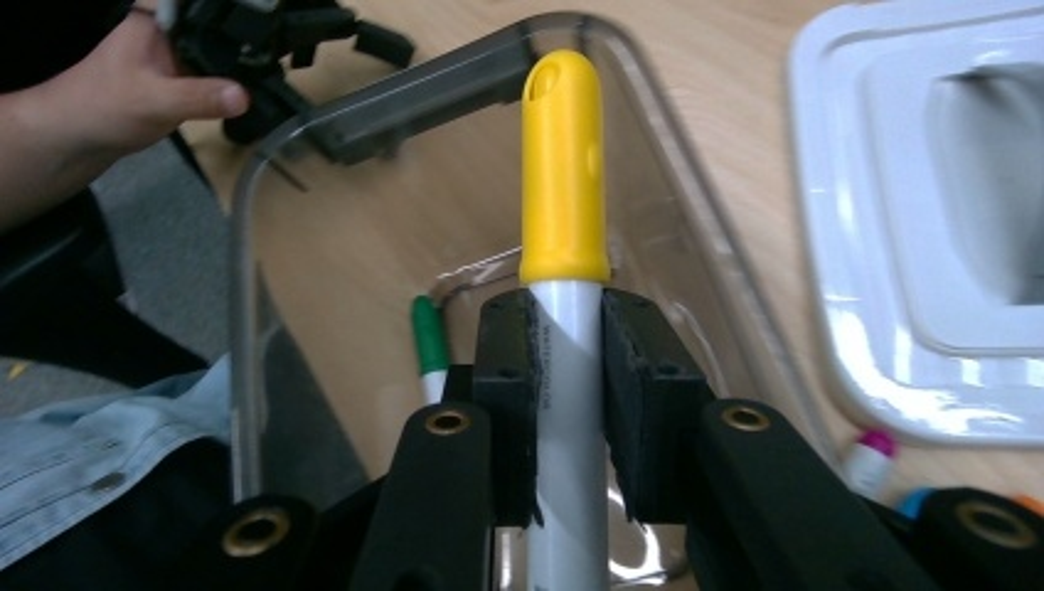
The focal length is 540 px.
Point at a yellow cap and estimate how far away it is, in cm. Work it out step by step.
Pixel: (565, 158)
Endpoints: (523, 167), (604, 167)
Apparent span = 604 - 523 = 81 px
Real span ≈ 1.7 cm
Depth = focal length × real span / apparent span = 540 × 1.7 / 81 = 11.3 cm
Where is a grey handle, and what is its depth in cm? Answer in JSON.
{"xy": [1008, 183], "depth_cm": 25.0}
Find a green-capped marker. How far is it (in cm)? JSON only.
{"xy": [427, 338], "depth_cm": 29.5}
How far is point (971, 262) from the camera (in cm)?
24.1
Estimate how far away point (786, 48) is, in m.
0.314
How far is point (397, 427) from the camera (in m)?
0.297
